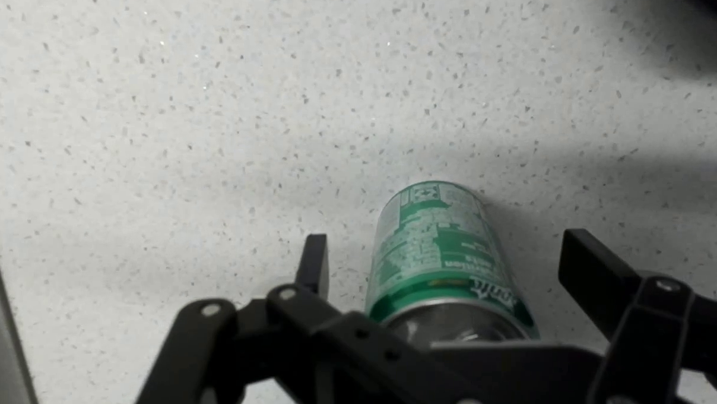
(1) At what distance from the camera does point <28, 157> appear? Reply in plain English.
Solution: Around 23.4 centimetres.
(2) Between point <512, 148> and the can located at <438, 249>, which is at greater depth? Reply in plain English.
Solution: Point <512, 148>, by depth.
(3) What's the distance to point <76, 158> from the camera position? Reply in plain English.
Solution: Roughly 23.1 centimetres.
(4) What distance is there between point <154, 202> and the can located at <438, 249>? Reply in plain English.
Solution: 16.6 centimetres or so.
